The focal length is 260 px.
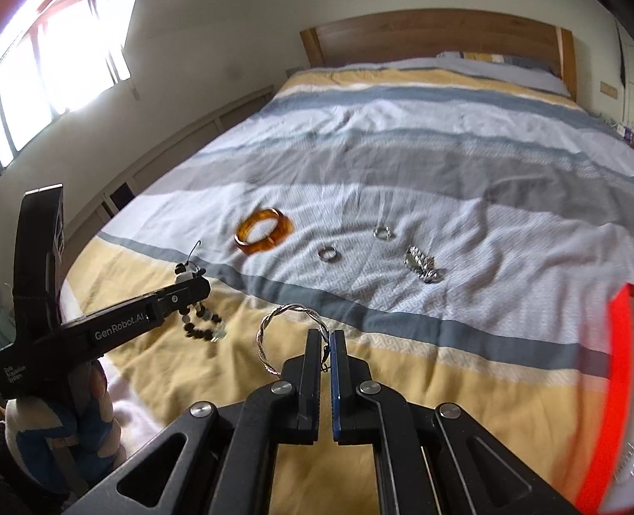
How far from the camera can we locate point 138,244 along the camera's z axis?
450 millimetres

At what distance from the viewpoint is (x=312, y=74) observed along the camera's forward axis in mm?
1240

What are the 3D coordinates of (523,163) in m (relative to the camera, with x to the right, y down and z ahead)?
(0.339, -0.164, 0.304)

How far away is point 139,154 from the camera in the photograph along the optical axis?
113.5 centimetres

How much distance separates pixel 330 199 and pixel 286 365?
11.22 inches

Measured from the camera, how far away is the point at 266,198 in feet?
1.324

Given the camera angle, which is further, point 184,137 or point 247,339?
point 184,137

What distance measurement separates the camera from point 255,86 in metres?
1.696

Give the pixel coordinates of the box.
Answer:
(620, 382)

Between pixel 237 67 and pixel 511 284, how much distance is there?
2107mm

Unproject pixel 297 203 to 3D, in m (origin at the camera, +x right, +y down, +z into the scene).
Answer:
(-0.029, -0.079, 0.371)

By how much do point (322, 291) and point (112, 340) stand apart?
0.185m

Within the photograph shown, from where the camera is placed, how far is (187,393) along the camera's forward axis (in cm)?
18.9

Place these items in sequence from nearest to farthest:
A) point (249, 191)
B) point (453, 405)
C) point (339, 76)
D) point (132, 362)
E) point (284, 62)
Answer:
point (453, 405) < point (132, 362) < point (249, 191) < point (339, 76) < point (284, 62)

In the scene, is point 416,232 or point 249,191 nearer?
point 416,232

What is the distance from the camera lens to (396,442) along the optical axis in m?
0.052

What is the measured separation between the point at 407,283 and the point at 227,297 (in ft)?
0.627

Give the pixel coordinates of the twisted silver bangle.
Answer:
(292, 339)

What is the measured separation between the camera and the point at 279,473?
0.129 m
